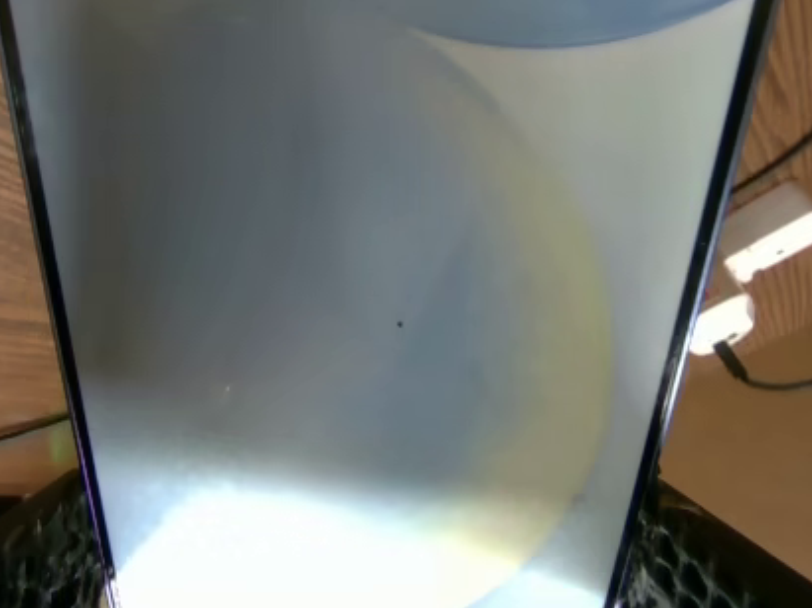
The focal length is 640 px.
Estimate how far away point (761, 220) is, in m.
0.366
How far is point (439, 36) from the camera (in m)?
0.063
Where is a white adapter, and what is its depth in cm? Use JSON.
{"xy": [775, 228], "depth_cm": 36.2}
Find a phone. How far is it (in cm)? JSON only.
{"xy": [380, 129], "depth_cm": 6.7}
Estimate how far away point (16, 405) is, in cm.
31.4
